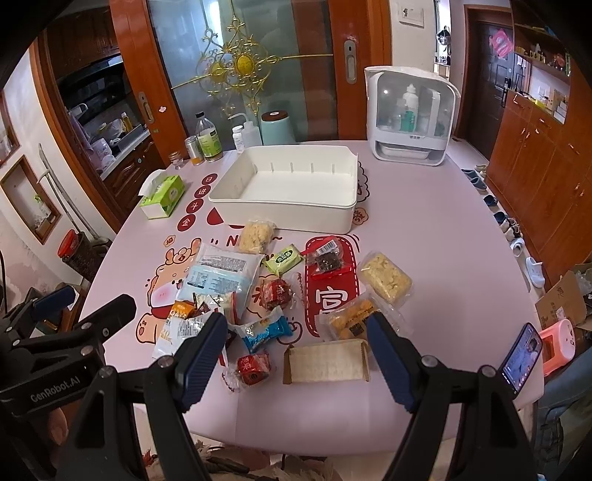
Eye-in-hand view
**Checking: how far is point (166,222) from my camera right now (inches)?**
22.6 in

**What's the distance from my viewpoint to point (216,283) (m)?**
0.396 m

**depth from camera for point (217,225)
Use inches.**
21.0 in

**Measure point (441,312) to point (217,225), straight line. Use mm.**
525 mm

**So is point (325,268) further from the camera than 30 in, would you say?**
Nope

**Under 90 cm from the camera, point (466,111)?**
Nope

